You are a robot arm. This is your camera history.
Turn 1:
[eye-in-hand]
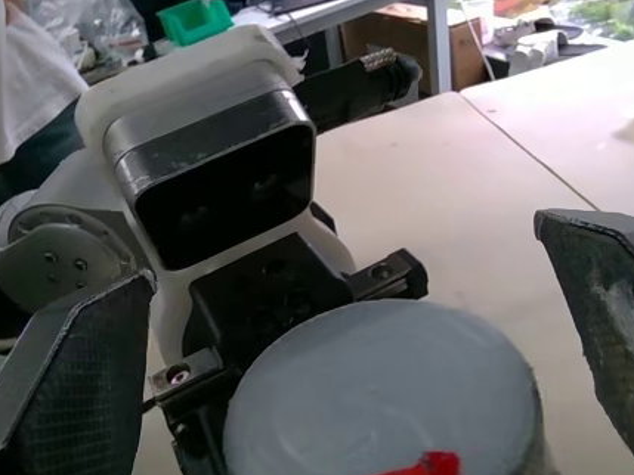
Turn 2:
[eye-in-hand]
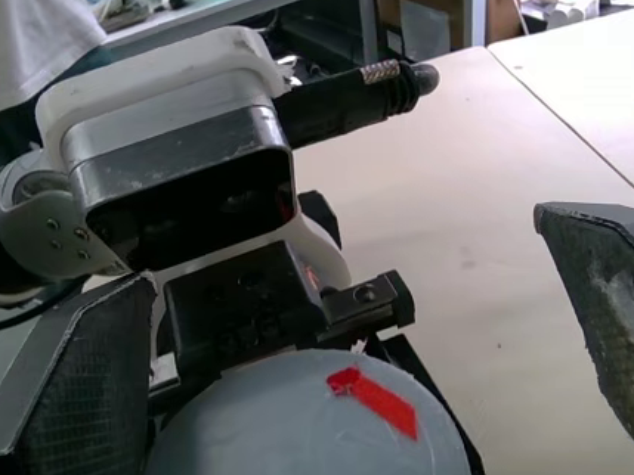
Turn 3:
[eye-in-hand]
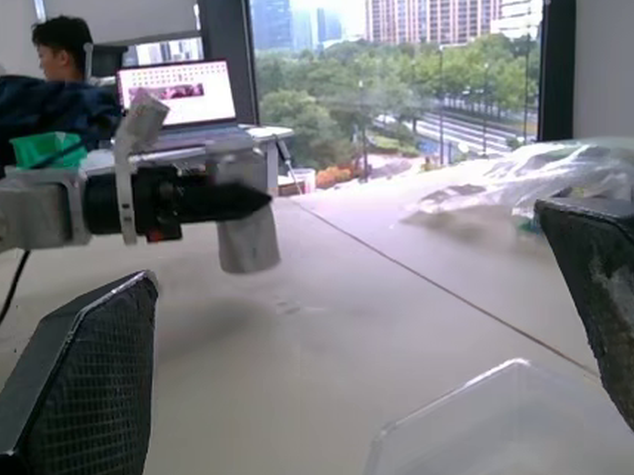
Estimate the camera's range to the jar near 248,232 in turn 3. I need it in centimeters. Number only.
44.8

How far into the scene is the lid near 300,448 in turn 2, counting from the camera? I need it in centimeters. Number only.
9.2

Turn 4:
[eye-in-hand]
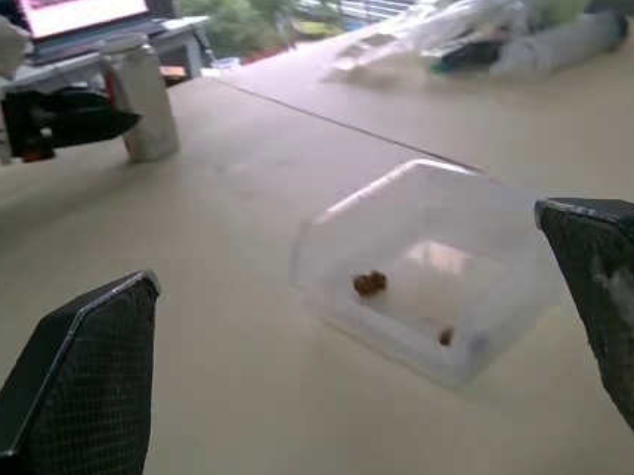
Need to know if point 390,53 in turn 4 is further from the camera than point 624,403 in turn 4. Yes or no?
Yes.

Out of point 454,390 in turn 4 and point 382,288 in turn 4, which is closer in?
point 454,390 in turn 4

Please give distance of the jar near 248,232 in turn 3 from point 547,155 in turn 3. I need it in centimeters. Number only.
33.5

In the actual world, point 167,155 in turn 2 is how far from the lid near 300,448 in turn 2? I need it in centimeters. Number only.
5.5

